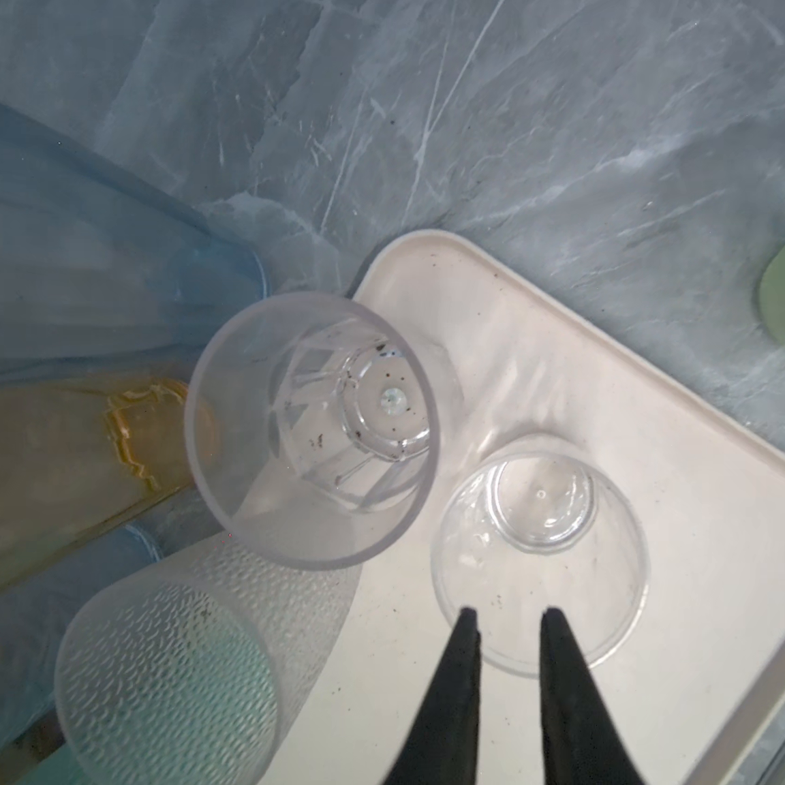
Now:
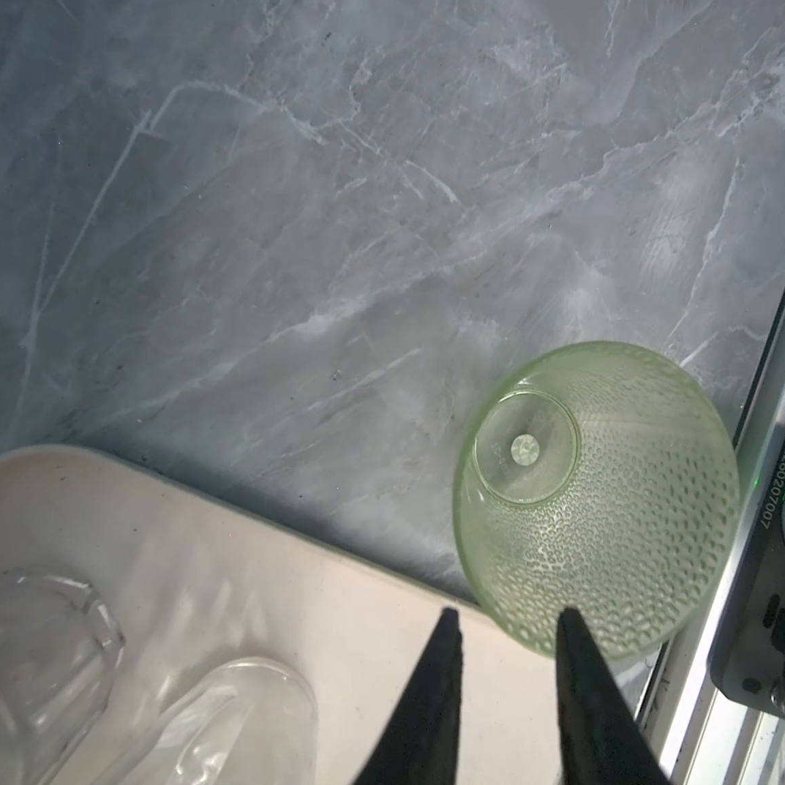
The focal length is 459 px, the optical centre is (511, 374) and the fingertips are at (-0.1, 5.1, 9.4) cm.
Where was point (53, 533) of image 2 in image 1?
[425, 305]
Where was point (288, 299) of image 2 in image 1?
[614, 134]
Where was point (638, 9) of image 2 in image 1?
out of view
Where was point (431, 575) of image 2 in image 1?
[706, 401]
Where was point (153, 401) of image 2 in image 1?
[500, 213]
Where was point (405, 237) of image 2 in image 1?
[727, 80]
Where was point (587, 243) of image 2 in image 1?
out of view
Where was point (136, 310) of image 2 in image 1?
[495, 136]
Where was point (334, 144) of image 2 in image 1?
out of view
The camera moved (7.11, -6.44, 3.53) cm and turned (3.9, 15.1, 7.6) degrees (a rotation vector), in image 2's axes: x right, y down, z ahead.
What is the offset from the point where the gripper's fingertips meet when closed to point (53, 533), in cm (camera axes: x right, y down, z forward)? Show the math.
Same point in image 1: (425, 305)
Lens distortion: small
Without the rotation = (425, 305) rotated by (-3.9, -15.1, -7.6) degrees = (284, 353)
Parallax in x = 284 − 53 = 231 px
Pixels from centre = 284 − 511 = -227 px
Depth = (focal length × move right − pixels from centre × move ahead) ÷ parallax = (459 × 7.11 − (-227) × 3.53) ÷ 231 = (3263.49 − (-801.31)) ÷ 231 = 4064.8 ÷ 231 = 17.6 cm
Right of the camera ≈ -17.6 cm
Down from the camera ≈ 5.7 cm
From the fingertips = (right, down, depth) − fingertips = (-17.6, 5.7, 17.6) − (-0.1, 5.1, 9.4) = (-17.5, 0.6, 8.2) cm
Between the fingers? no
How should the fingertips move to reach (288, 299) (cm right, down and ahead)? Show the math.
Same point in image 1: (614, 134)
Lens distortion: small
Without the rotation = (614, 134) rotated by (-3.9, -15.1, -7.6) degrees = (461, 173)
Parallax in x = 461 − 288 = 173 px
Pixels from centre = 461 − 511 = -50 px
Depth = (focal length × move right − pixels from centre × move ahead) ÷ parallax = (459 × 7.11 − (-50) × 3.53) ÷ 173 = (3263.49 − (-176.5)) ÷ 173 = 3439.99 ÷ 173 = 19.9 cm
Right of the camera ≈ -9.7 cm
Down from the camera ≈ -3.0 cm
From the fingertips = (right, down, depth) − fingertips = (-9.7, -3.0, 19.9) − (-0.1, 5.1, 9.4) = (-9.6, -8.1, 10.5) cm
Between the fingers? no
